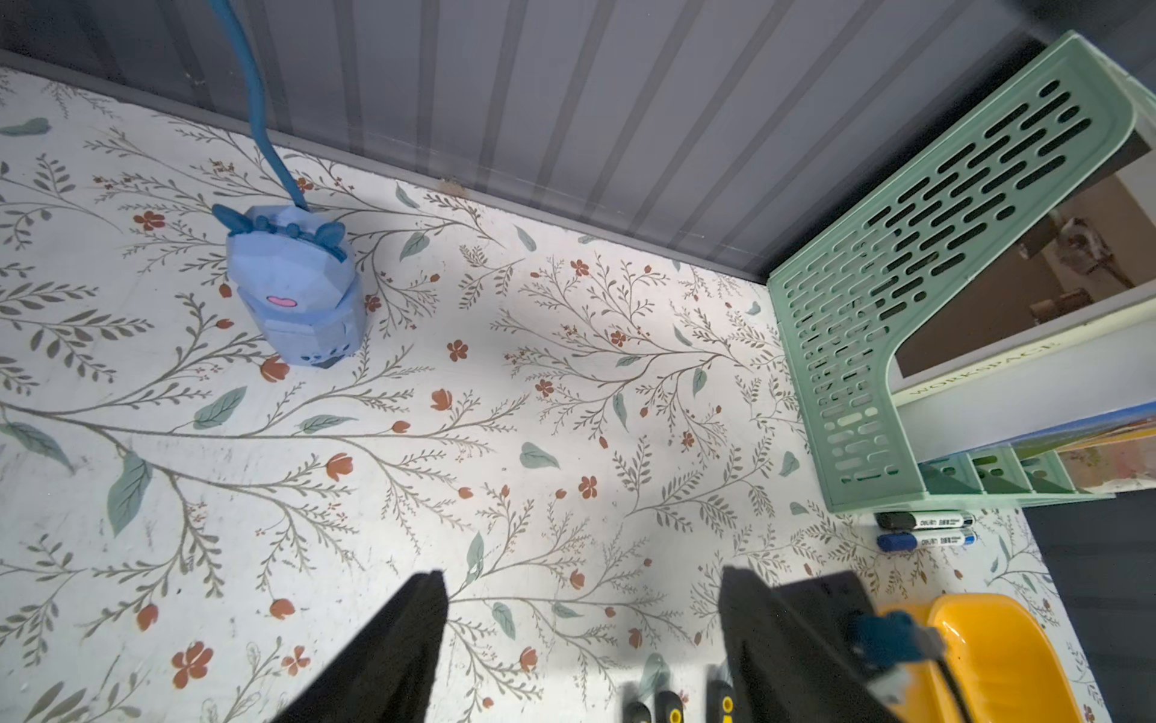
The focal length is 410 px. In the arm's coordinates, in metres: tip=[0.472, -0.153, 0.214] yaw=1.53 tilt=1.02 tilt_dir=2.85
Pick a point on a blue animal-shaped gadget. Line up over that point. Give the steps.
Blue animal-shaped gadget: at (286, 249)
Where the gripper would land: (463, 596)
Gap right in the picture ~ -0.116 m
Gap up in the picture ~ 0.138 m
Picture right, in the arm's axes = (cos(yaw), sin(yaw)) = (cos(1.53), sin(1.53)) = (0.041, 0.999)
Picture up, in the arm's axes = (-sin(yaw), cos(yaw)) = (-0.999, 0.041)
Move = gap right * picture right + gap up * picture up = -0.116 * (0.041, 0.999) + 0.138 * (-0.999, 0.041) = (-0.143, -0.110) m
Target = tip + move = (0.472, -0.153) + (-0.143, -0.110) = (0.329, -0.263) m
Distance to move = sqrt((-0.143)**2 + (-0.110)**2) = 0.180 m
Lined up before moving (within 0.02 m)? 0.180 >= 0.02, so no
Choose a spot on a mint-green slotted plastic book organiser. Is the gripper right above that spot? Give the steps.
Mint-green slotted plastic book organiser: at (897, 257)
Where the gripper would land: (463, 596)
Gap right in the picture ~ 0.319 m
Gap up in the picture ~ 0.240 m
Picture right, in the arm's axes = (cos(yaw), sin(yaw)) = (cos(1.53), sin(1.53)) = (0.041, 0.999)
Picture up, in the arm's axes = (-sin(yaw), cos(yaw)) = (-0.999, 0.041)
Move = gap right * picture right + gap up * picture up = 0.319 * (0.041, 0.999) + 0.240 * (-0.999, 0.041) = (-0.227, 0.329) m
Target = tip + move = (0.472, -0.153) + (-0.227, 0.329) = (0.245, 0.176) m
Distance to move = sqrt((-0.227)**2 + 0.329**2) = 0.400 m
Lined up (within 0.02 m)? 0.400 >= 0.02, so no
